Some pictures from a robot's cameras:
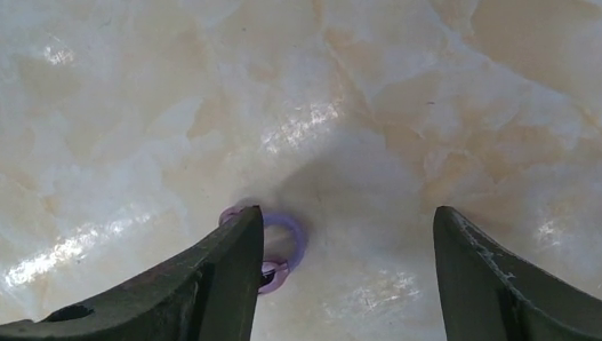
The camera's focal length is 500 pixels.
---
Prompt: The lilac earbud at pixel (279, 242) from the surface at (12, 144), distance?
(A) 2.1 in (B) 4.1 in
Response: (B) 4.1 in

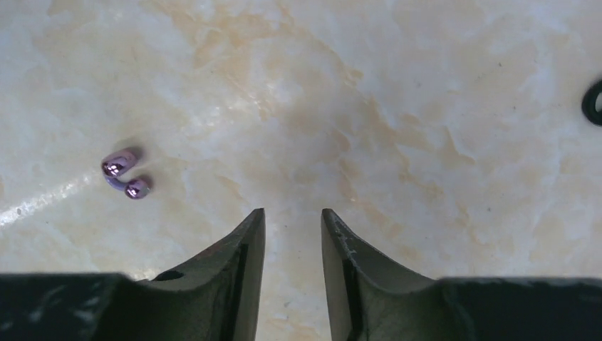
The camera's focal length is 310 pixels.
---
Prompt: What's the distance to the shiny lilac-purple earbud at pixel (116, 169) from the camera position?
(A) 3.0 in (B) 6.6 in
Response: (B) 6.6 in

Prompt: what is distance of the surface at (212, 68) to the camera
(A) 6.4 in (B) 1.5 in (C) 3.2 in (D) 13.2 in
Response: (A) 6.4 in

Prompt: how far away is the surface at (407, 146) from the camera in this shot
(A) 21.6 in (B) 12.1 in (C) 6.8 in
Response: (C) 6.8 in

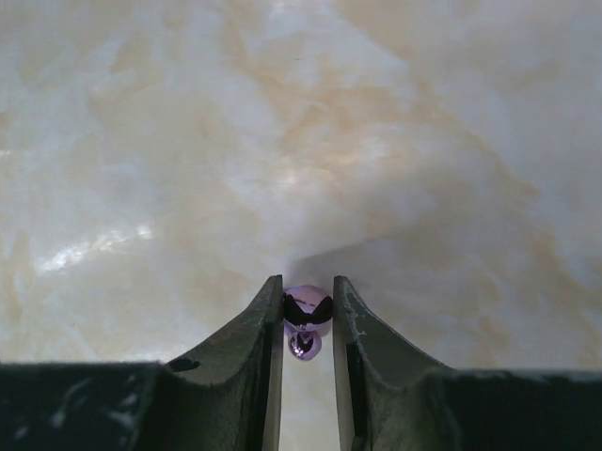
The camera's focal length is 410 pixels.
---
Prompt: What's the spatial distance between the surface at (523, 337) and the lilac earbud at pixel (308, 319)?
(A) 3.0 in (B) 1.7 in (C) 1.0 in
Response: (A) 3.0 in

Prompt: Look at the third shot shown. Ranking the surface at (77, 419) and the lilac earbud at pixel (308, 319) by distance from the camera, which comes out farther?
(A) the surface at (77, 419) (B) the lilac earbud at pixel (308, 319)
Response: (B) the lilac earbud at pixel (308, 319)

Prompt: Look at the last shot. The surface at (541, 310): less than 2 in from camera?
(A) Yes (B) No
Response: (B) No

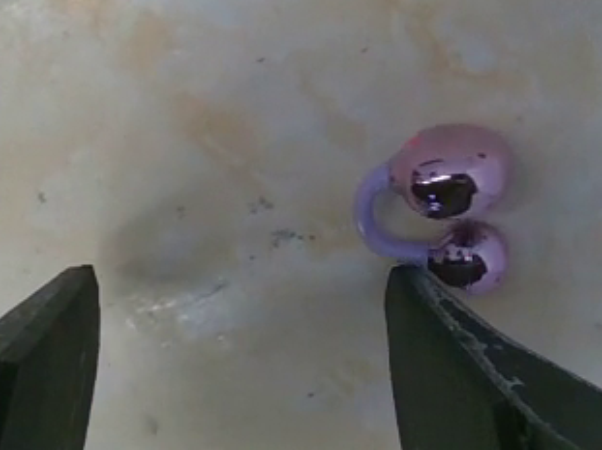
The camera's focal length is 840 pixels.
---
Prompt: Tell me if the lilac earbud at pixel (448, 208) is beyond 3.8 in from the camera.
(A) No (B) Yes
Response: (B) Yes

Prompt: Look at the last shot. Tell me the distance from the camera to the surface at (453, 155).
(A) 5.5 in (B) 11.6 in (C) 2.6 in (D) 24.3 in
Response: (A) 5.5 in

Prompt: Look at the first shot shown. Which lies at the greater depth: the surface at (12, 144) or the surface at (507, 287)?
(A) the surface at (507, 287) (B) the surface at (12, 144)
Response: (B) the surface at (12, 144)

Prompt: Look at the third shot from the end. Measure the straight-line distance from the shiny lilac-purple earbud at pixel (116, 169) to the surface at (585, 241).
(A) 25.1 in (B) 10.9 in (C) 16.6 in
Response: (B) 10.9 in

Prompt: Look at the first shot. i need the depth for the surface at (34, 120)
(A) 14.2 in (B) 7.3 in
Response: (B) 7.3 in

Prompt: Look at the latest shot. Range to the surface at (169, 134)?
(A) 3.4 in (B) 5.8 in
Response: (B) 5.8 in

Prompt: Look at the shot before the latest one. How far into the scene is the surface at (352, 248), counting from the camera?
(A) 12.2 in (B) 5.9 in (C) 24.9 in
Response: (B) 5.9 in

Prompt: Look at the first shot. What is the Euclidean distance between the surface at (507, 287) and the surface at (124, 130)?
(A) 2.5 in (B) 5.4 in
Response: (B) 5.4 in

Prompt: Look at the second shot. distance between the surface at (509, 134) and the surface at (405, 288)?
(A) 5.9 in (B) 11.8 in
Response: (A) 5.9 in

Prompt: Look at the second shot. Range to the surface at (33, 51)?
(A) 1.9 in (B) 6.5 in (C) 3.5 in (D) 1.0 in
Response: (B) 6.5 in

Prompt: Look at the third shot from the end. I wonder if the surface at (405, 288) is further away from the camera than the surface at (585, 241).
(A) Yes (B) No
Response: (B) No

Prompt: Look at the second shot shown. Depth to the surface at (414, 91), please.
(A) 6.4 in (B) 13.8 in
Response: (A) 6.4 in

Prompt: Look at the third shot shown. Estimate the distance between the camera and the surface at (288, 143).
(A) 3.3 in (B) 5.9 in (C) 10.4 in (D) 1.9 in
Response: (B) 5.9 in

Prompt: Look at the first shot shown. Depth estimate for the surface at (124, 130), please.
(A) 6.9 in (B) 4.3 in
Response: (A) 6.9 in

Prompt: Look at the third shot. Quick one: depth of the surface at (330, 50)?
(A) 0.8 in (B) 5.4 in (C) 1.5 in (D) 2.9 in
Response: (B) 5.4 in

